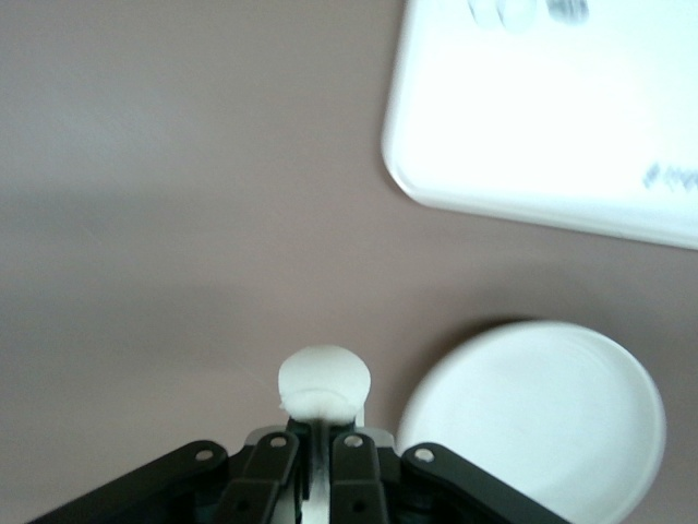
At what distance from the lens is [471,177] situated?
0.291 m

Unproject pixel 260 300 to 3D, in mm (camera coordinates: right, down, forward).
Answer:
(-67, 25, 307)

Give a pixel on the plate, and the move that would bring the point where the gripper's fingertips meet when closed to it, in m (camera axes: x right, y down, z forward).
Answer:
(534, 420), offset (0.156, 0.060, 0.170)

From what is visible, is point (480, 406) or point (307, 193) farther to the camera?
point (480, 406)

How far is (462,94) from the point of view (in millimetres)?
280

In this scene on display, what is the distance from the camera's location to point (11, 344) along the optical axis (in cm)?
30.6

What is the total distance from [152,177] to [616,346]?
350mm

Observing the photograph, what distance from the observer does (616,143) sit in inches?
11.47

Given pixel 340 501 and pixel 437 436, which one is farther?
pixel 437 436

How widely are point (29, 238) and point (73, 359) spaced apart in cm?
9.2

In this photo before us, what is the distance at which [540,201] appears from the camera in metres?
0.297

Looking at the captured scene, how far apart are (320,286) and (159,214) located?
0.122 metres

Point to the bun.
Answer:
[323,380]

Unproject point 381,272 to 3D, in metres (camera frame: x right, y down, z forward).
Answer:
(0.021, 0.004, 0.307)

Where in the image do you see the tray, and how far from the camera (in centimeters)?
[556, 119], 28.6 centimeters

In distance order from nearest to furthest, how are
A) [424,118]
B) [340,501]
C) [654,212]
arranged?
[340,501] < [424,118] < [654,212]

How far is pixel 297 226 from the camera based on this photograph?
0.298 meters

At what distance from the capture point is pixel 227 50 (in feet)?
0.893

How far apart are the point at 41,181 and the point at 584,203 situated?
37.6 centimetres

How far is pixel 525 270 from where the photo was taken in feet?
1.021
